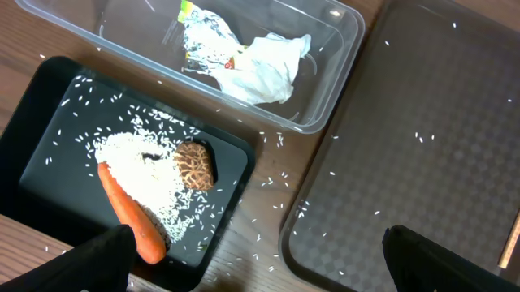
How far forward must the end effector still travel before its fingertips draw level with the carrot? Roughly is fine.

17 centimetres more.

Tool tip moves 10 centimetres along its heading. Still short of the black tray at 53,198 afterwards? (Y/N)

Y.

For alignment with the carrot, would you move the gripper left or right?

Hmm, left.

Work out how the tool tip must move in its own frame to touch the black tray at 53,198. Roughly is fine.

Move the gripper 26 centimetres left, 13 centimetres down and 20 centimetres forward.

